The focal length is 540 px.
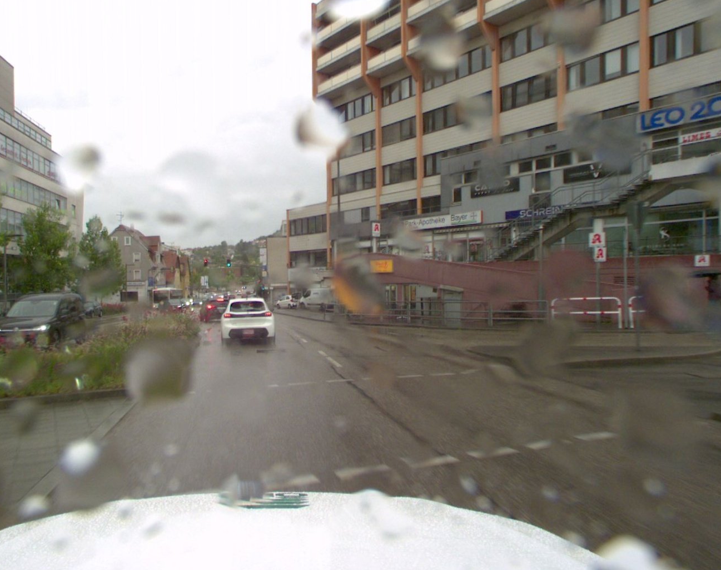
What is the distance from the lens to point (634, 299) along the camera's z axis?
19415 millimetres

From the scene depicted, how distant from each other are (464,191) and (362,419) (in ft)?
112

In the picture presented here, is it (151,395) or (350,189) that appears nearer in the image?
(151,395)

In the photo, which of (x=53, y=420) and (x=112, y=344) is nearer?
(x=53, y=420)

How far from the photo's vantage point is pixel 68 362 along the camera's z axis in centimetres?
798

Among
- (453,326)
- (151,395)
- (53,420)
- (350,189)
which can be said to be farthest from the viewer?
(350,189)

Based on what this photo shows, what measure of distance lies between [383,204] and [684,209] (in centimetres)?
2664

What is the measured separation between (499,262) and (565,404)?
69.0 ft

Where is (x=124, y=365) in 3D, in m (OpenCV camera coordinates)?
(-4.27, 1.45, 9.12)

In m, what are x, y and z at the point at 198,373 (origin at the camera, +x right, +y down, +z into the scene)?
(-3.32, 1.78, 10.55)

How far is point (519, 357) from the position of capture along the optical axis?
1268cm

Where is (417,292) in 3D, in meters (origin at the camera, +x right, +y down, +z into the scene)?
(2.68, 0.38, 28.80)

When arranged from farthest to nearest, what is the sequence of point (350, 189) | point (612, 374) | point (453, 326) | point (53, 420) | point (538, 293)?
point (350, 189)
point (538, 293)
point (453, 326)
point (612, 374)
point (53, 420)

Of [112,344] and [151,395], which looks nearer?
[151,395]

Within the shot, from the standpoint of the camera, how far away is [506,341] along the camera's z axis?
1720cm

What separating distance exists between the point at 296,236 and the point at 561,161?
34.4 meters

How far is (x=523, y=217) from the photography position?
36.0m

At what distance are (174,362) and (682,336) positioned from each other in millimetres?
14265

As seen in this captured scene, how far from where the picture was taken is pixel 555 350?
45.0ft

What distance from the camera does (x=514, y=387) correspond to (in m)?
9.25

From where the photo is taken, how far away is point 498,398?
27.4 feet

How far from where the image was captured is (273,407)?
736 centimetres

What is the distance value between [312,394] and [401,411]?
1555 millimetres
